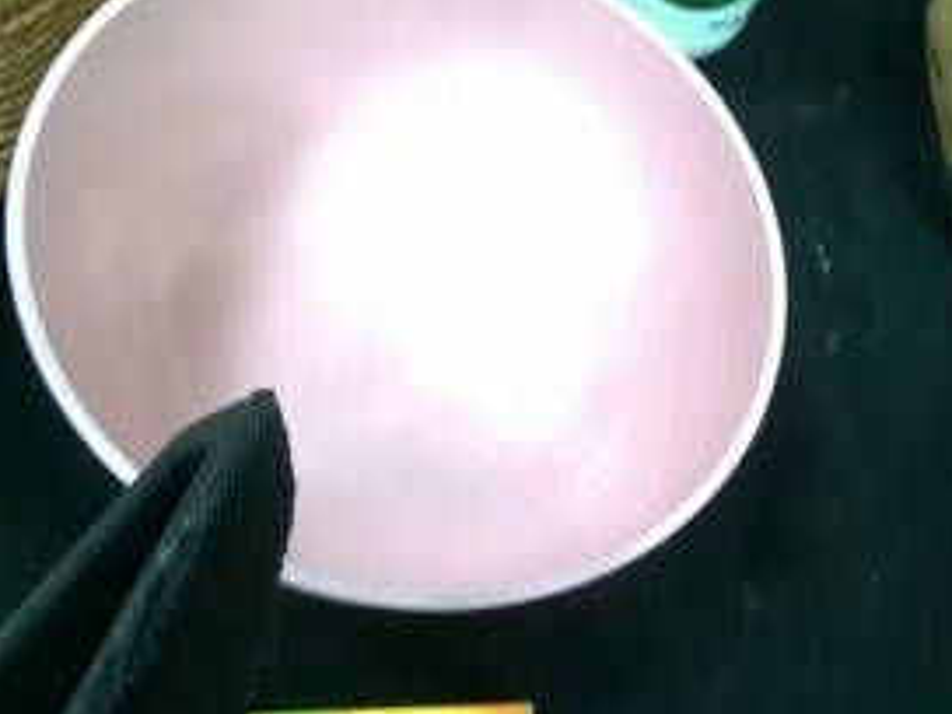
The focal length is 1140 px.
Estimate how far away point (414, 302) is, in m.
0.28
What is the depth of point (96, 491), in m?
0.25
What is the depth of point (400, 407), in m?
0.27
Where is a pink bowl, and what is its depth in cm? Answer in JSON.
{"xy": [393, 197], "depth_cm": 27.9}
